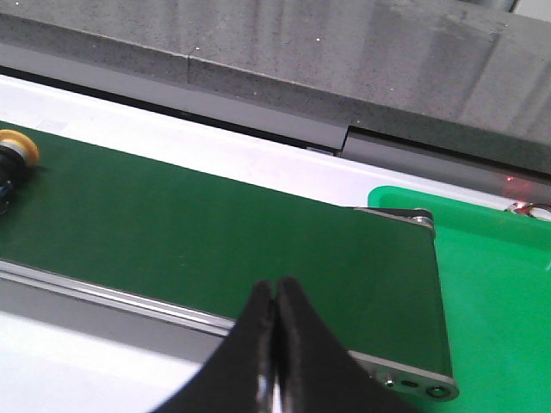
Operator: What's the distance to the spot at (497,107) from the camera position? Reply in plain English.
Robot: Maybe 570 mm.
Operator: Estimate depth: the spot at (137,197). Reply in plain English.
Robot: Close to 368 mm.
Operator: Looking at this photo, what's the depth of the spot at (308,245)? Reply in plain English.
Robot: That's 358 mm.
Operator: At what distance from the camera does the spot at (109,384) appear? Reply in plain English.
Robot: 312 mm or so.
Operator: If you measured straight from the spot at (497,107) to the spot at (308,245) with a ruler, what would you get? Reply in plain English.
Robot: 378 mm or so.
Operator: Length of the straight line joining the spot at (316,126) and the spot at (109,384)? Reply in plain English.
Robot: About 388 mm.
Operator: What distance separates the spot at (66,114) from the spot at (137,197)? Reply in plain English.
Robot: It comes to 259 mm.
